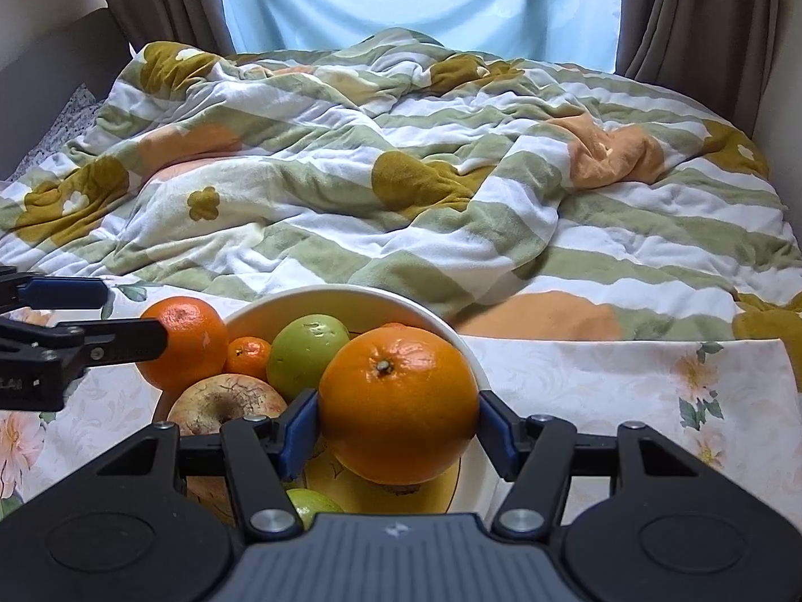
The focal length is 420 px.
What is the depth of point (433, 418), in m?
0.110
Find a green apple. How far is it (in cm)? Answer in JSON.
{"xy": [305, 346], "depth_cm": 21.2}
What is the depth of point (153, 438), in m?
0.077
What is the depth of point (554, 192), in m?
0.575
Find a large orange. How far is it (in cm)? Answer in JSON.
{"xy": [397, 390], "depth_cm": 11.2}
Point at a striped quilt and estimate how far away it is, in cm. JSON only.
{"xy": [523, 198], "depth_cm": 53.2}
